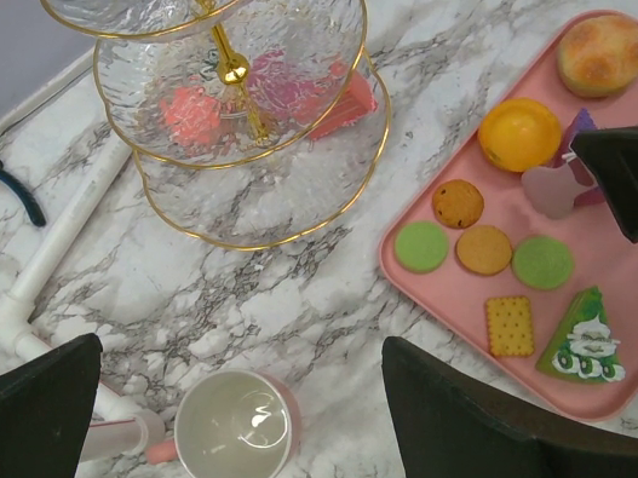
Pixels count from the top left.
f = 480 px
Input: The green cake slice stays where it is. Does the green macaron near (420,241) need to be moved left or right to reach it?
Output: right
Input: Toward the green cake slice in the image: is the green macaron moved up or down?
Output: down
